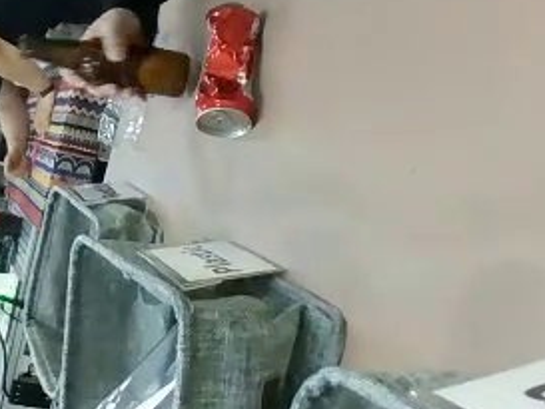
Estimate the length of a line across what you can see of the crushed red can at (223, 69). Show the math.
True size ≈ 4.9 cm
Edges: (201, 68), (253, 71)
Size in the image = √((253 − 201)² + (71 − 68)²) = 52 px
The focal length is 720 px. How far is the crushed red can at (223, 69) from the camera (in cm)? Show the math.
Distance from the camera = focal length × true size ÷ size in the image = 720 × 4.9 ÷ 52 = 67.8 cm
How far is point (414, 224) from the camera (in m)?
0.41
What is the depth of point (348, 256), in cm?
46.7
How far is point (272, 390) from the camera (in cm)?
44.7
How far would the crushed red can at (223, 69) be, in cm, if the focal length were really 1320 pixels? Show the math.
Distance from the camera = focal length × true size ÷ size in the image = 1320 × 4.9 ÷ 52 = 124.4 cm
